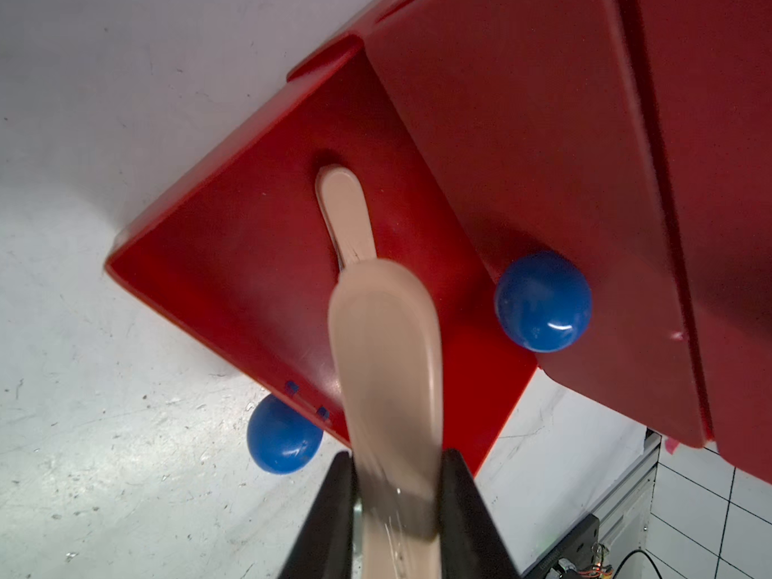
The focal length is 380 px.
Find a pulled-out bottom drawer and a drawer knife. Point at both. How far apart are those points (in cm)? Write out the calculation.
Pulled-out bottom drawer: at (229, 263), depth ≈ 17.2 cm
Drawer knife: at (344, 206), depth ≈ 19.0 cm
Gap in the image plane ≈ 5.7 cm
Depth gap = 19.0 - 17.2 = 1.8 cm
Distance = √(gap in the image plane² + depth gap²) = √(5.7² + 1.8²) = 6.0 cm
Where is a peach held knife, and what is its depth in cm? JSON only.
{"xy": [386, 358], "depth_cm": 8.0}
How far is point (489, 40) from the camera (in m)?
0.086
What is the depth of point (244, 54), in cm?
16.5
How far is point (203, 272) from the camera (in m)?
0.166
